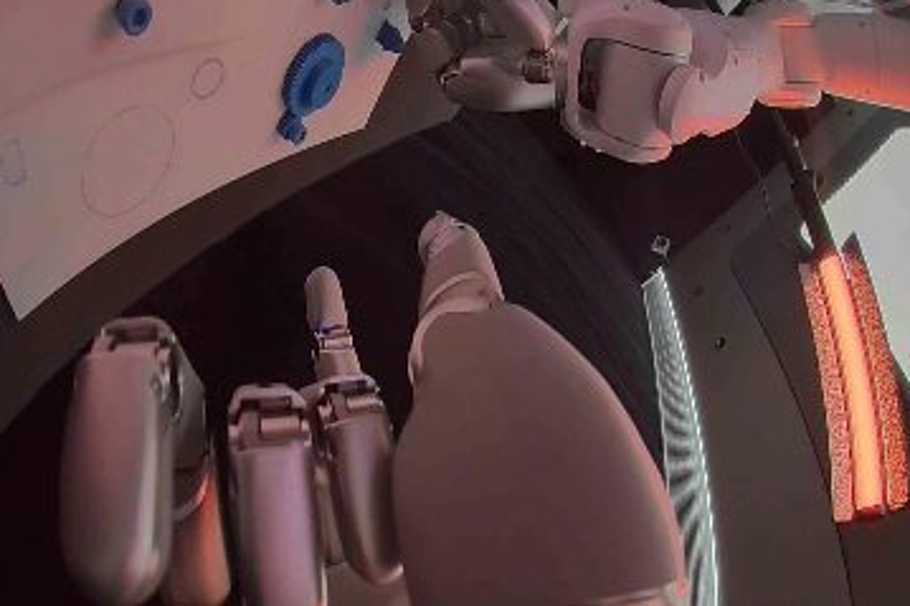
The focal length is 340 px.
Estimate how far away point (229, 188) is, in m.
0.266
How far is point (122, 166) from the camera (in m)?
0.142
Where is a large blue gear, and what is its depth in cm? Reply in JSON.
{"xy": [310, 84], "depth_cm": 22.8}
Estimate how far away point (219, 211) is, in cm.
27.5
